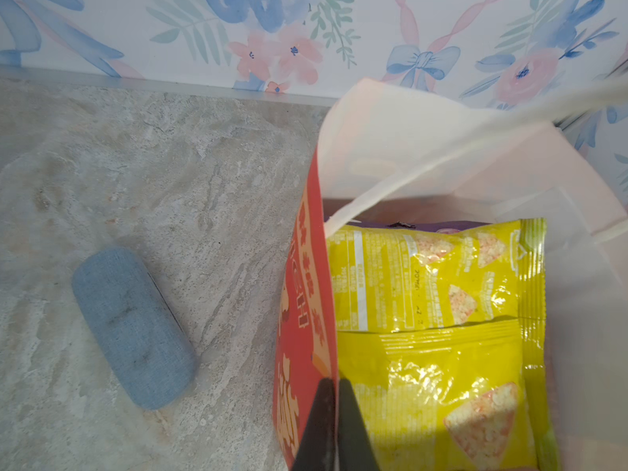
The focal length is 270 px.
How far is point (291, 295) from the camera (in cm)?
12.7
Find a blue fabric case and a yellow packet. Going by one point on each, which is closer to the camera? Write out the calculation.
Blue fabric case: pixel (127, 314), depth ≈ 25.2 cm
Yellow packet: pixel (411, 279), depth ≈ 13.3 cm
Depths: 13.3 < 25.2
Closer to the camera: yellow packet
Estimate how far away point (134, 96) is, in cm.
37.8
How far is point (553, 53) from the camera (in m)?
0.542
